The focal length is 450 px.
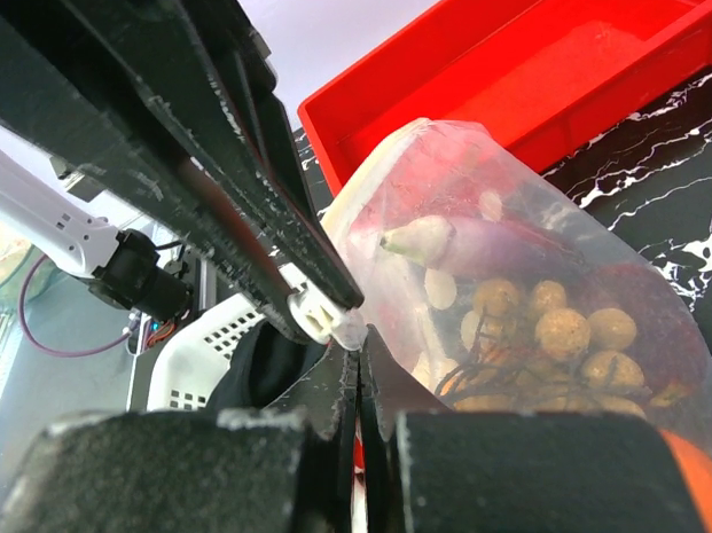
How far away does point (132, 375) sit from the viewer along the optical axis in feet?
2.015

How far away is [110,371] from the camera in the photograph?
2.126 feet

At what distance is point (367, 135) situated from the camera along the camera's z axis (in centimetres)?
62.4

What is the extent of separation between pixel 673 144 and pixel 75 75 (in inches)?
18.11

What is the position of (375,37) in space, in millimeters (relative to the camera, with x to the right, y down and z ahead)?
(31, -364, 713)

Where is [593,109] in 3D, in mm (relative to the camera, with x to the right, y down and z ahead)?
(214, -141, 398)

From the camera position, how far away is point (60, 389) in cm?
69.1

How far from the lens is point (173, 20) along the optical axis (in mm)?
87

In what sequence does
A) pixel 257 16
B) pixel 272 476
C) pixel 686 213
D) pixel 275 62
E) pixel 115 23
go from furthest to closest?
pixel 275 62 → pixel 257 16 → pixel 686 213 → pixel 115 23 → pixel 272 476

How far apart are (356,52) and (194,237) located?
2.340 ft

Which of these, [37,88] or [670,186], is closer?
[37,88]

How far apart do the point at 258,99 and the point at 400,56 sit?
1.712 feet

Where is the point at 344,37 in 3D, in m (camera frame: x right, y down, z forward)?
(-0.018, -0.360, 0.706)

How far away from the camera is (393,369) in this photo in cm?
10.2

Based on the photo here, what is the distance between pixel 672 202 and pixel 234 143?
397 mm

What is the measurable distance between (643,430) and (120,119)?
0.329 feet

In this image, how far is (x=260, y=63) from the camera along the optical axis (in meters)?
0.135

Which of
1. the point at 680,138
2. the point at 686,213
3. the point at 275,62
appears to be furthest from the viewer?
the point at 275,62

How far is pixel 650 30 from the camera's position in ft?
1.557

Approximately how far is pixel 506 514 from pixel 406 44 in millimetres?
636

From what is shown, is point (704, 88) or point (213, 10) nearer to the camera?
point (213, 10)

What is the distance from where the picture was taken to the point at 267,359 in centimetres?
34.6

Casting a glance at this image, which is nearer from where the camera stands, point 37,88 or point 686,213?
point 37,88
